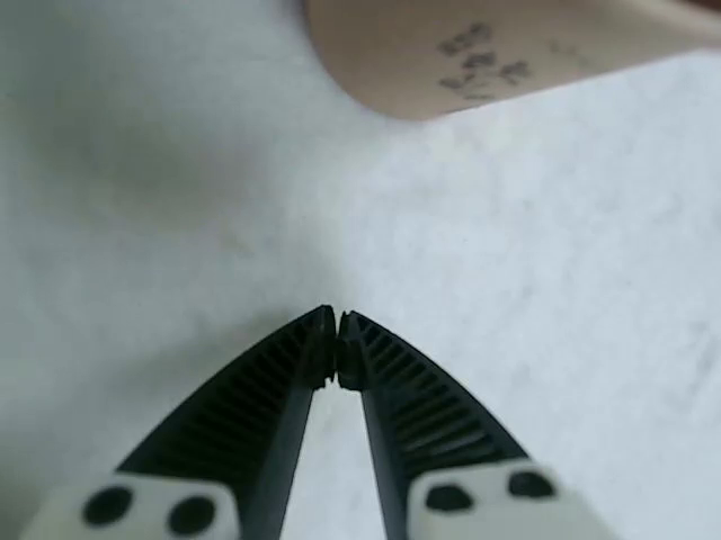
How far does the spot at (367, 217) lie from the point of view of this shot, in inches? The depth is 6.3 in.
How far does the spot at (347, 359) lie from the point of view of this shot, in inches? The depth is 4.8 in.
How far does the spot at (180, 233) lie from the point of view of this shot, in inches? The depth is 5.7 in.
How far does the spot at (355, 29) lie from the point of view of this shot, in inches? The depth is 4.5 in.
